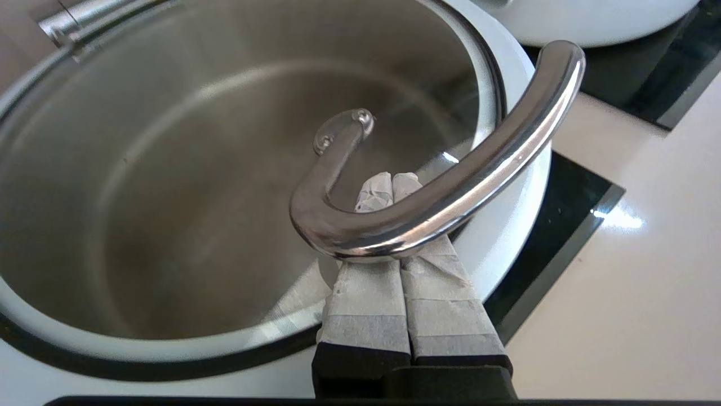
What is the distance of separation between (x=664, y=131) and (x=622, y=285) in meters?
0.16

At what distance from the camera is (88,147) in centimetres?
28.5

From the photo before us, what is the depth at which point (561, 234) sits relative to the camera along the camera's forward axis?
0.29m

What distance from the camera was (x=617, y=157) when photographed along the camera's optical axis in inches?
12.56

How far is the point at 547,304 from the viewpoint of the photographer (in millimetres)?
260

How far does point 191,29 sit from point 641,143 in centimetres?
40.4

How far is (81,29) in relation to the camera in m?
0.29

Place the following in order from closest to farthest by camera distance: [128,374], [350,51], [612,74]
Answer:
[128,374], [350,51], [612,74]

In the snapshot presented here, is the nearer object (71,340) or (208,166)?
(71,340)

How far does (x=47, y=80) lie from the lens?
0.27 m

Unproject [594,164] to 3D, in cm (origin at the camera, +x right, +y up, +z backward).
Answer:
(20.5, 3.8, -31.8)

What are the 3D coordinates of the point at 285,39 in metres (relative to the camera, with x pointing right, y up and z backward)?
(-0.065, 0.150, -0.325)

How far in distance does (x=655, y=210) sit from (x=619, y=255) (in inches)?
2.15

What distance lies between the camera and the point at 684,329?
243 millimetres

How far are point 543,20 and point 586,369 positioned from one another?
313 mm

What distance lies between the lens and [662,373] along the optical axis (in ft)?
0.76

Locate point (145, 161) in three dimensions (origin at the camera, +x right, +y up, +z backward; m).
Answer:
(-0.182, 0.040, -0.312)

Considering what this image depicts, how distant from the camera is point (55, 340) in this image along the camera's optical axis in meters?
0.15

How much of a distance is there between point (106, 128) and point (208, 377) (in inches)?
10.09

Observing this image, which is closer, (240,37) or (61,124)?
(61,124)

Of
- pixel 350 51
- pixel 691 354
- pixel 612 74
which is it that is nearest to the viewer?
pixel 691 354

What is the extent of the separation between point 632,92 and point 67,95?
48.9 cm

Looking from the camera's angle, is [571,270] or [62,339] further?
[571,270]
